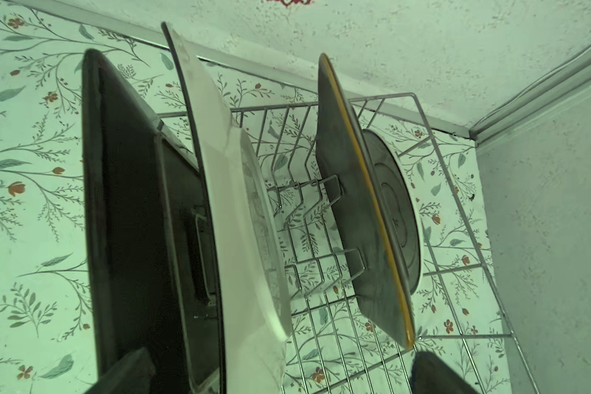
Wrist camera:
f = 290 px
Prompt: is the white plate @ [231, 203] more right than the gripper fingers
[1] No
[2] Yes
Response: 1

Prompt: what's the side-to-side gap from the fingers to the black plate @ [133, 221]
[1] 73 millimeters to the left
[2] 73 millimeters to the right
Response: 1

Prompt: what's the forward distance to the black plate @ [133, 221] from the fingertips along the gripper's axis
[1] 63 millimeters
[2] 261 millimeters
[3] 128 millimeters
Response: 1

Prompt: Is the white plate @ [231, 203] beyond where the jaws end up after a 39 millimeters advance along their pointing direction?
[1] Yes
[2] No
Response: 1

